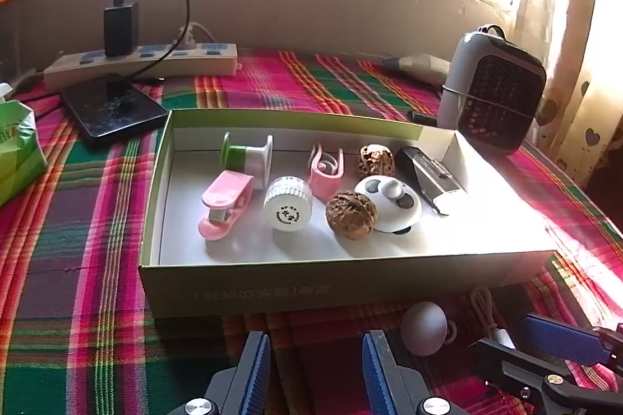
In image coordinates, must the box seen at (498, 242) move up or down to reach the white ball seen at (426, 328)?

Down.

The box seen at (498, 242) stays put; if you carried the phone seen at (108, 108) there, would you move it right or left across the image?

Right.

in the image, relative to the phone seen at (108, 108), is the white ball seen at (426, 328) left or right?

Right.

